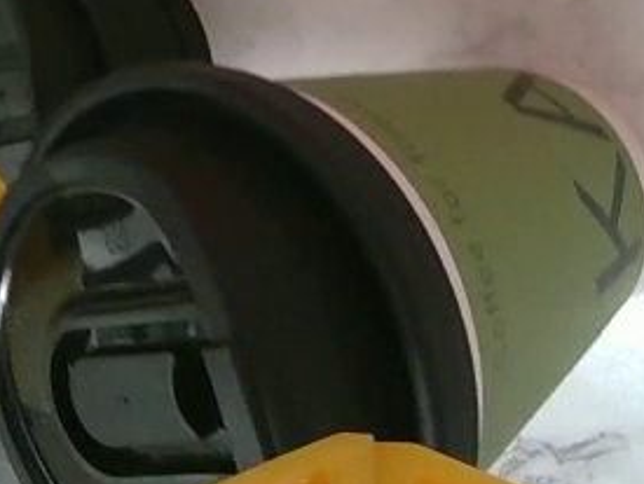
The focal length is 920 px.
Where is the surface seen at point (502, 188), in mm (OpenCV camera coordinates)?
(27, -8, 137)

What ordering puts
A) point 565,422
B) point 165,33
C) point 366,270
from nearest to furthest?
point 366,270 < point 565,422 < point 165,33

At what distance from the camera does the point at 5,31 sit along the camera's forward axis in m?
0.265

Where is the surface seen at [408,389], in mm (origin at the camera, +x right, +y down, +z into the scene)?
(10, 17, 112)

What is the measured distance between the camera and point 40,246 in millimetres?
136

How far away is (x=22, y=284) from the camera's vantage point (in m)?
0.141

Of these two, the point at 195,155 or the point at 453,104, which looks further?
the point at 453,104

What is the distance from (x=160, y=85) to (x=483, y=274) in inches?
2.00

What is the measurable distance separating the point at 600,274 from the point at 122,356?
0.083 m

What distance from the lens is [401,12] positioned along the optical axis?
0.232 m

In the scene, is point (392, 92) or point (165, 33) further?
point (165, 33)

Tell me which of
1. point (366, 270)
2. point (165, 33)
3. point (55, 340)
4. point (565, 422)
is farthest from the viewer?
point (165, 33)

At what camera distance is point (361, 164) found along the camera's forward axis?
0.385ft

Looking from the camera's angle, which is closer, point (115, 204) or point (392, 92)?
point (115, 204)

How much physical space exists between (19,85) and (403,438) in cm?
19.7

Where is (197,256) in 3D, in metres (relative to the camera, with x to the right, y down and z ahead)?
(-0.014, 0.001, 0.109)

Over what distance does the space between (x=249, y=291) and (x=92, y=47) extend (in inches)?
6.73

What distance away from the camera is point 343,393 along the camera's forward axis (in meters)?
0.110

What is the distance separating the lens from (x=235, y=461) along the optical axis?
111 millimetres

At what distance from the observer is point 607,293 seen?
168 millimetres

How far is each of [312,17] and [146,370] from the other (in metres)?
0.152

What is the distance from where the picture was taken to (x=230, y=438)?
0.364 feet

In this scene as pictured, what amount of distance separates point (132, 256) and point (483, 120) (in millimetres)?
62
